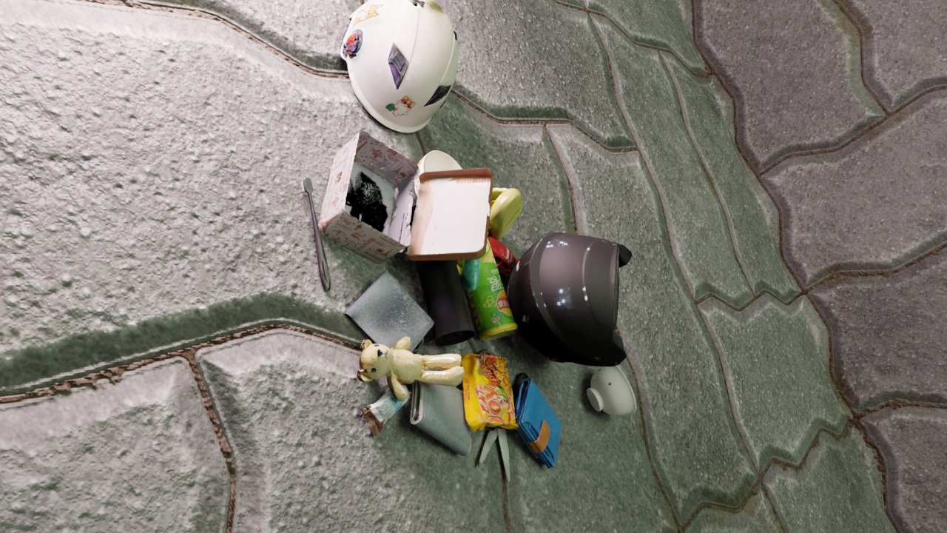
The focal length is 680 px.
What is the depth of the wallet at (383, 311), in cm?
105.2
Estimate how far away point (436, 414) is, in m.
1.04
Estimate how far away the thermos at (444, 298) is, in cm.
113.7
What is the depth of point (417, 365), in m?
0.97
